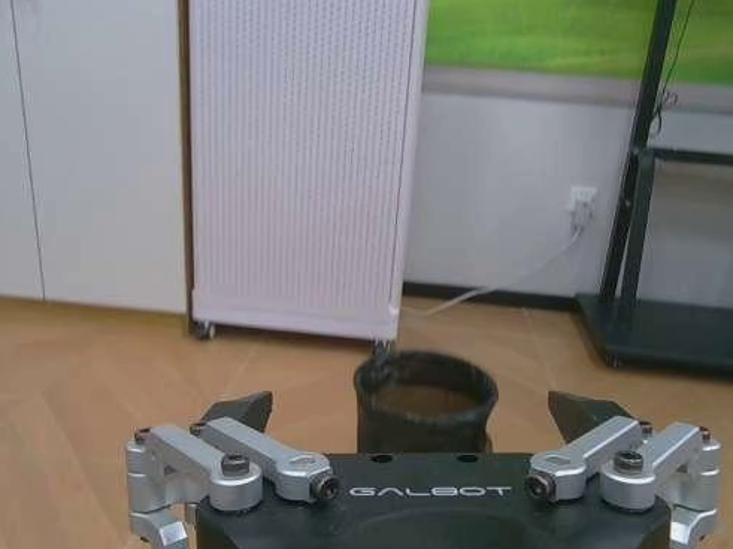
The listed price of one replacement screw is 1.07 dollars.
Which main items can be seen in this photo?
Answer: The main items are a robotic gripper, a dark round container, a tall white perforated unit, pale cabinet panels, a black stand, and a wall outlet with a white cord.
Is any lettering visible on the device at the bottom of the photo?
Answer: Yes, lettering is visible on it.
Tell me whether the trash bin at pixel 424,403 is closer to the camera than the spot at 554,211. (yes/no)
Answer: Yes.
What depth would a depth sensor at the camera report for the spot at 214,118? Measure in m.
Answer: Close to 1.45 metres.
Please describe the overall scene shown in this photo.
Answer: The photo shows an indoor space with a wood-toned floor, viewed from just behind a black and silver robotic gripper. A dark, open-topped round container stands in front of the gripper, with a tall white perforated unit on casters behind it. Pale cabinet panels are on the left, and a black stand is on the right near a wall outlet.
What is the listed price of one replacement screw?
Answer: 1.07 dollars
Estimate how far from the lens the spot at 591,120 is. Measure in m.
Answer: Close to 1.83 metres.
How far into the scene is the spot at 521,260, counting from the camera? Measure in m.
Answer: Roughly 2.00 metres from the viewpoint.
